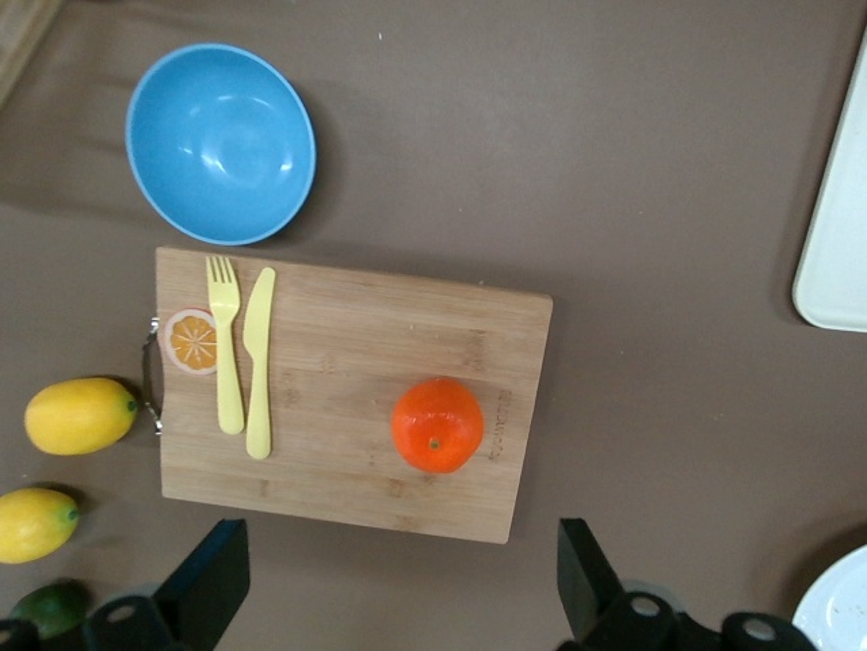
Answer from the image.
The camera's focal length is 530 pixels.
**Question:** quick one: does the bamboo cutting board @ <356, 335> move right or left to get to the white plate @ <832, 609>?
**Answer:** right

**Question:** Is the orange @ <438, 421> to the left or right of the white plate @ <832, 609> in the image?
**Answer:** left

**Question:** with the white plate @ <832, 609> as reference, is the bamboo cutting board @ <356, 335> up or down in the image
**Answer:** up

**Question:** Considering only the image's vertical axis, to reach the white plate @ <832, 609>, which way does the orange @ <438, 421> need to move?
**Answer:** down

